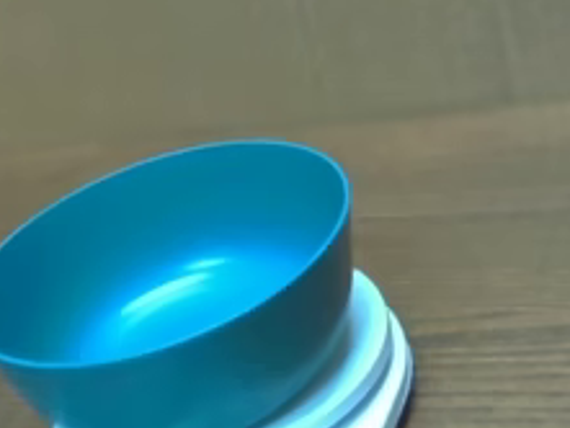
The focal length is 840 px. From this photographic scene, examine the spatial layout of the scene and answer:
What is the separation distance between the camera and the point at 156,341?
1.313ft

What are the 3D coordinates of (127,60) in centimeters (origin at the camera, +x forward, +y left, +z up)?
(73.9, 14.1, 13.8)

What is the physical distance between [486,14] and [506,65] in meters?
0.042

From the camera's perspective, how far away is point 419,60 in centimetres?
64.3

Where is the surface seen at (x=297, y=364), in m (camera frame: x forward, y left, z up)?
(0.316, -0.004, -0.056)

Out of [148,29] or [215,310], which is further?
[148,29]

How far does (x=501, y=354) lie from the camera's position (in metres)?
0.391

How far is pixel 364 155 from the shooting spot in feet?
2.030

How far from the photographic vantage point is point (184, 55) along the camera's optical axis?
0.716 metres

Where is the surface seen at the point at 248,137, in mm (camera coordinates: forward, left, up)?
(715, 32, 65)

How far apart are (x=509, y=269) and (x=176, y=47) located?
381 millimetres

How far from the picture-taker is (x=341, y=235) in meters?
0.316

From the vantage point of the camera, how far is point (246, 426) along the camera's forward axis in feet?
1.036

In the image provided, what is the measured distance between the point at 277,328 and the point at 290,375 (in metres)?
0.027

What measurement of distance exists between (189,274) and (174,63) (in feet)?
1.130

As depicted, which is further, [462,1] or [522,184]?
[462,1]

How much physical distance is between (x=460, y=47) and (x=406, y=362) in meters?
0.327

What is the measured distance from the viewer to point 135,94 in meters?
0.756

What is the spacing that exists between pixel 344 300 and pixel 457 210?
0.204 m

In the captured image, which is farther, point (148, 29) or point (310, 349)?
point (148, 29)

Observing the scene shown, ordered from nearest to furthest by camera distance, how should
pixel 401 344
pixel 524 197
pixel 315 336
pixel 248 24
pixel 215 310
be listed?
pixel 315 336 → pixel 401 344 → pixel 215 310 → pixel 524 197 → pixel 248 24

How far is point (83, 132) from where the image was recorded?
0.799m

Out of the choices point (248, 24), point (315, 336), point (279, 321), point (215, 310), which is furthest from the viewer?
point (248, 24)
